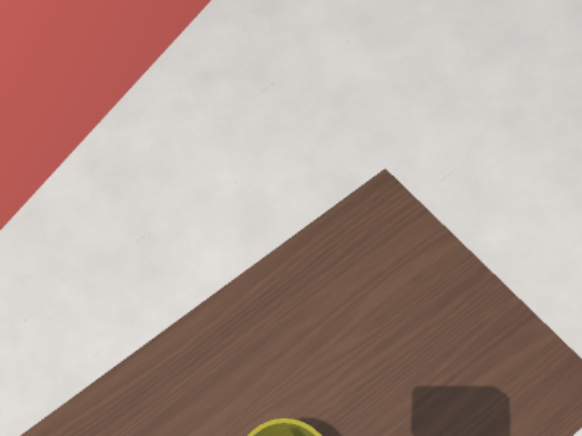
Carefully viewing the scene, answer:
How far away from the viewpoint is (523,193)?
55.9 centimetres

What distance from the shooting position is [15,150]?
2.444 feet

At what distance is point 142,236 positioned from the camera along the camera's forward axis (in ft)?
1.871

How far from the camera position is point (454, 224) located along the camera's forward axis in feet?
1.804

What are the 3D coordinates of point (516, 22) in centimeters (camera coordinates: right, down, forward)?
(23.1, -19.9, 65.1)

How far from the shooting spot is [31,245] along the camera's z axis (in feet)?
1.888

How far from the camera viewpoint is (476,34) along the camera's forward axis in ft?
2.126

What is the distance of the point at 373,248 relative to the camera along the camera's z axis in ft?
1.784

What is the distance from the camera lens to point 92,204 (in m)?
0.592

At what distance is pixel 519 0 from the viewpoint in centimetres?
66.4
